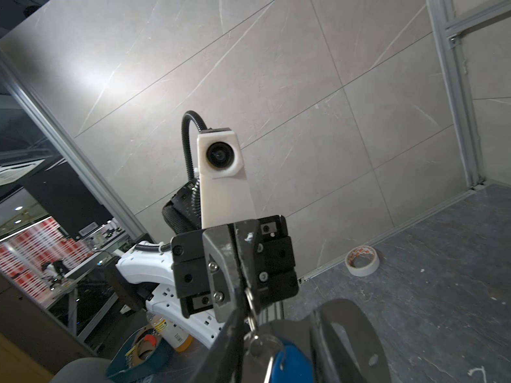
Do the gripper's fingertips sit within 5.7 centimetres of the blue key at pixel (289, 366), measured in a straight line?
Yes.
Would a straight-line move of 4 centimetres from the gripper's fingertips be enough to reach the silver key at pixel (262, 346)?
Yes.
